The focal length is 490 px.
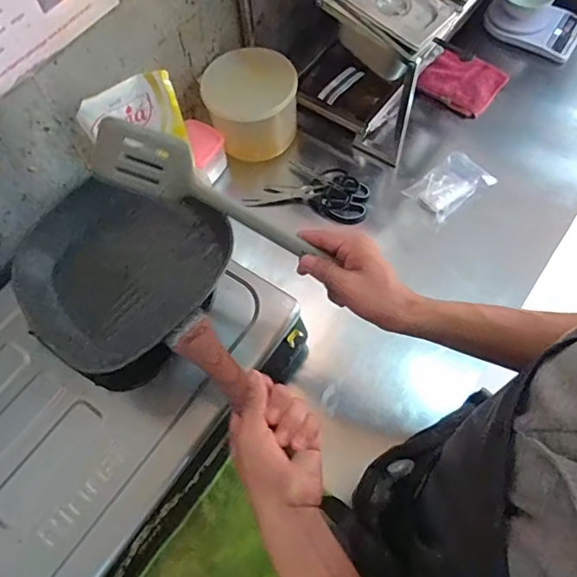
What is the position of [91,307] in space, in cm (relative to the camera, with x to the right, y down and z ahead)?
(-23.3, 2.2, 57.7)

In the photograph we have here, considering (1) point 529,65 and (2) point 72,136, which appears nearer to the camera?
(2) point 72,136

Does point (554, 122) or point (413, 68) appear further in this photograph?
point (554, 122)

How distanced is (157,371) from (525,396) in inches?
18.74

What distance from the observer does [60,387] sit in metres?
0.63

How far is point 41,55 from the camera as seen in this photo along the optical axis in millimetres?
602

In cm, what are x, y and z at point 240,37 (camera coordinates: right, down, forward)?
(-8.8, -45.8, 89.1)

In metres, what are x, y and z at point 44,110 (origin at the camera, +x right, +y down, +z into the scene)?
(-0.327, -0.238, 0.654)

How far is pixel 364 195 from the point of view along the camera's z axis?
2.845 feet

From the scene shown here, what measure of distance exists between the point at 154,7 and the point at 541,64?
0.78m

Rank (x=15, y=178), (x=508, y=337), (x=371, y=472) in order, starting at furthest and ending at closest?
(x=15, y=178) → (x=371, y=472) → (x=508, y=337)

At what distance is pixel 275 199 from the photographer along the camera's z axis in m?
0.89

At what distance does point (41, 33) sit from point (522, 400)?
2.116ft

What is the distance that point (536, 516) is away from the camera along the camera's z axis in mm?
239

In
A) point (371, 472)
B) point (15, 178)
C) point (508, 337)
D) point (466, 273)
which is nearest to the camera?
point (508, 337)

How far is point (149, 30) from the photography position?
2.366 ft

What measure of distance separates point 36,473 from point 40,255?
0.26m

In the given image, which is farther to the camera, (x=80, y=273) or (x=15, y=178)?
(x=15, y=178)

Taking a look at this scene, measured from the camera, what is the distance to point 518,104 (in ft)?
3.31

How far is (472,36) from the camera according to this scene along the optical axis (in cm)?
101.8

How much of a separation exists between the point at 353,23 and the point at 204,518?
0.73 meters

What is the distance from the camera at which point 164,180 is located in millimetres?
547

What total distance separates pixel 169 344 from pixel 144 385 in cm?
16.1
